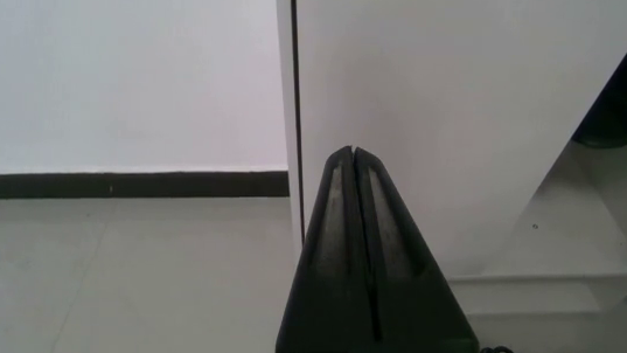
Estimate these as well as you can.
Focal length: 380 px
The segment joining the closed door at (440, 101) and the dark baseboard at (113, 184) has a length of 743 millimeters.
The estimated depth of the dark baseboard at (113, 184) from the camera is 821 millimeters.
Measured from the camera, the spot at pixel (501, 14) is 256 millimeters away.
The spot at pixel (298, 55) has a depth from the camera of 268 millimeters.
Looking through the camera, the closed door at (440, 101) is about 307 millimeters away.
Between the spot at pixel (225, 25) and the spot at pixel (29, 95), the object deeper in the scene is the spot at pixel (29, 95).
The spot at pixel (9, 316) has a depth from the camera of 687 millimeters.
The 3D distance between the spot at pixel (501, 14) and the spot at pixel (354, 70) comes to 107 millimeters.
